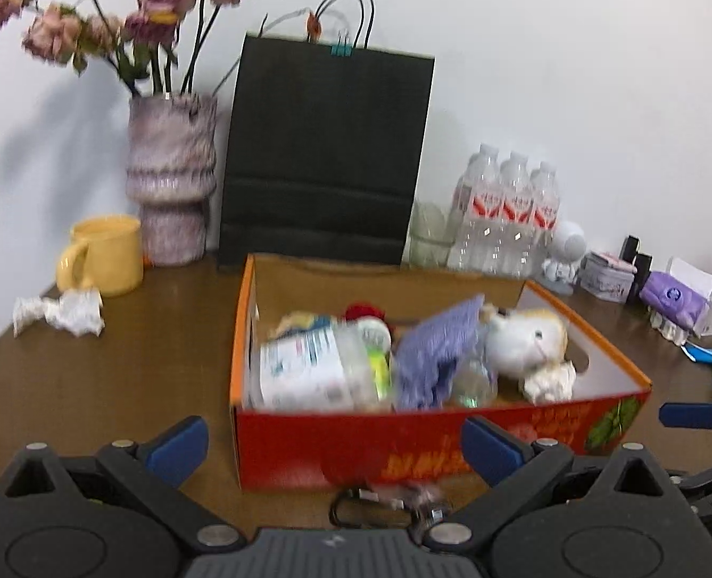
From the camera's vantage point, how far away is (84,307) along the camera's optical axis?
35.1 centimetres

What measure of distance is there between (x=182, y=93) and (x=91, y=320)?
302 mm

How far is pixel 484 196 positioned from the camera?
24.19 inches

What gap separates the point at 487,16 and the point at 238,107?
1.484 ft

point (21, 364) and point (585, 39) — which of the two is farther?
point (585, 39)

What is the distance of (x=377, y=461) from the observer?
0.219 m

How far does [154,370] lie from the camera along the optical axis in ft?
1.012

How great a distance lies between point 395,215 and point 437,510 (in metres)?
0.400

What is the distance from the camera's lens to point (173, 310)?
16.13 inches

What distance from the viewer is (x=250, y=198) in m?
0.503

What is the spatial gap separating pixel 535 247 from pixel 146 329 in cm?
64.0

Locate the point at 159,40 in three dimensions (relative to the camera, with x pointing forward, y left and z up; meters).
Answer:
(0.343, 0.214, 0.286)

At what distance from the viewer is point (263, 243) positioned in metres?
0.527

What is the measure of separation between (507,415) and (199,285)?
0.394 m

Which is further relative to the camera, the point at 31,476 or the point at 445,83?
the point at 445,83

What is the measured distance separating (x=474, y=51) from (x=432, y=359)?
1.804 ft

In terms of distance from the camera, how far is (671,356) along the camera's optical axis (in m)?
0.511

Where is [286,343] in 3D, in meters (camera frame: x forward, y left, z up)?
(0.290, 0.052, -0.040)

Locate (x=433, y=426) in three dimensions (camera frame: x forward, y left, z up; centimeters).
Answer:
(21.3, -4.5, -7.7)

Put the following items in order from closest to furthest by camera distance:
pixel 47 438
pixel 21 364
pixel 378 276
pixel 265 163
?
pixel 47 438 < pixel 21 364 < pixel 378 276 < pixel 265 163

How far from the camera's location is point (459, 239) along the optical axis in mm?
651

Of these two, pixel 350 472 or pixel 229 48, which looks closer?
pixel 350 472

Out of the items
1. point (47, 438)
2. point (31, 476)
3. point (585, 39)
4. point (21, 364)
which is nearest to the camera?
point (31, 476)
